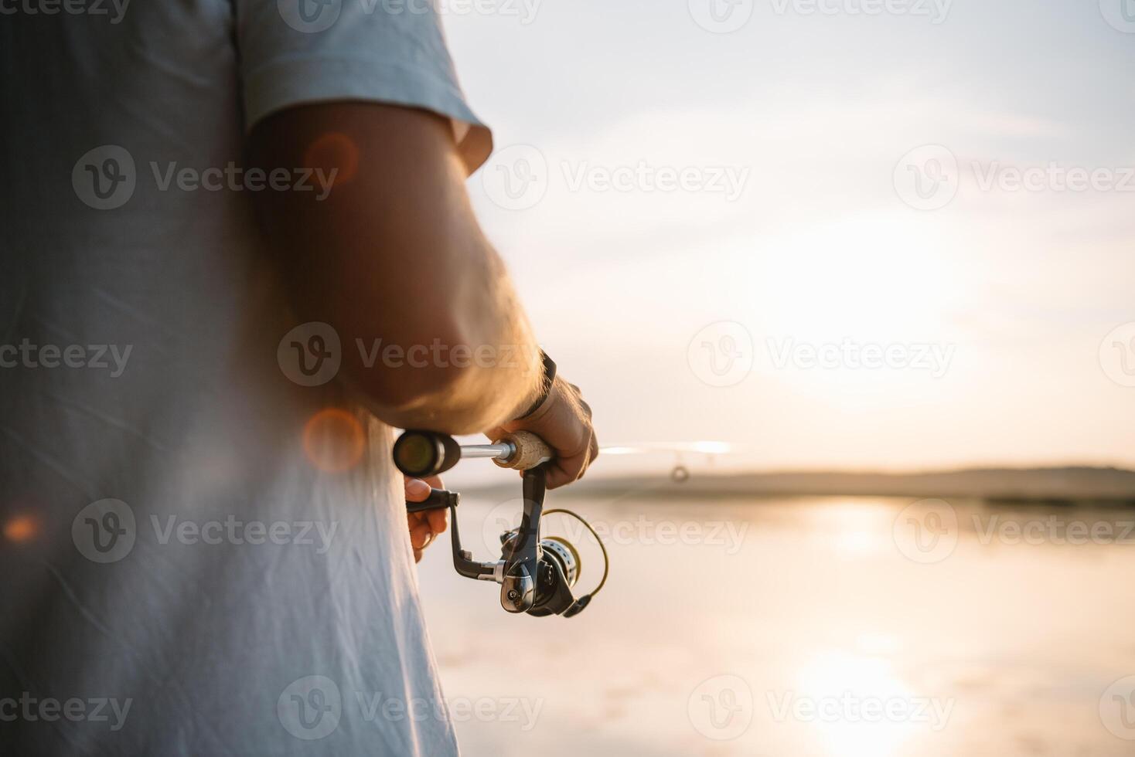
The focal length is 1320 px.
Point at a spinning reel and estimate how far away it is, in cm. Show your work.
Position in the image: (521, 546)
Endpoints: (428, 431), (577, 612)
Span in pixels = √((577 − 428)² + (612 − 431)²) = 234 px
Physical span ≈ 18.0 cm
Depth = focal length × physical span / span in pixels = 1320 × 18.0 / 234 = 101.5 cm
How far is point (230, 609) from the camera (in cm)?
60.5
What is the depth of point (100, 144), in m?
0.607
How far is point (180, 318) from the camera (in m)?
0.609
